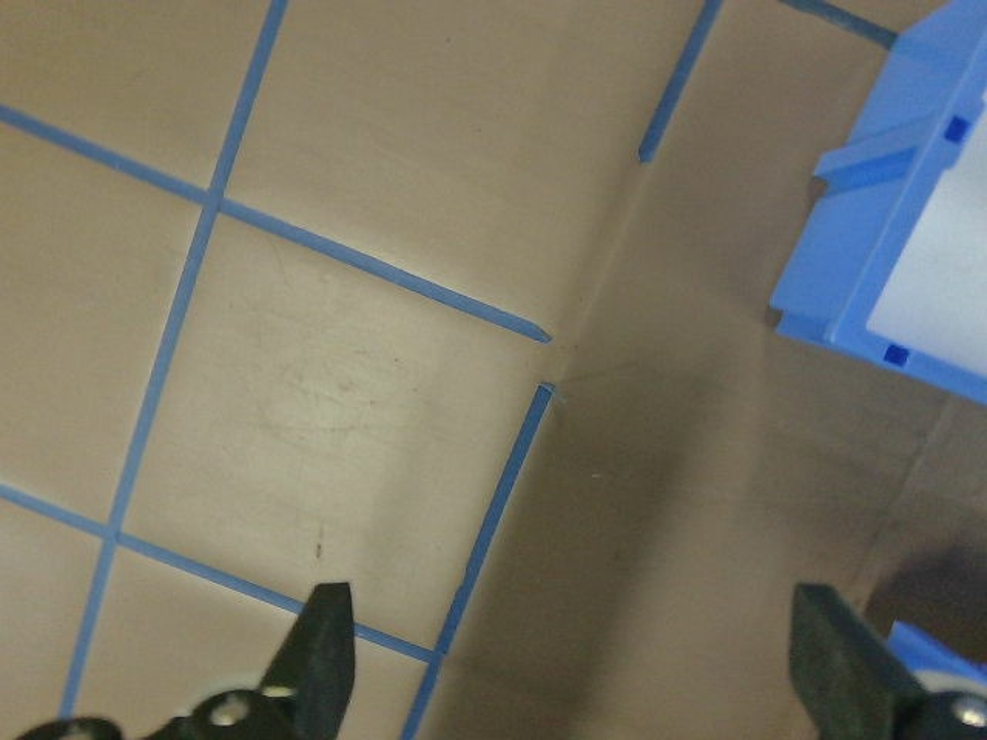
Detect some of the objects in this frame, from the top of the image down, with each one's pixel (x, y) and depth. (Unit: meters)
1. blue plastic object: [926, 104], 0.337 m
2. blue plastic object: [918, 651], 0.447 m

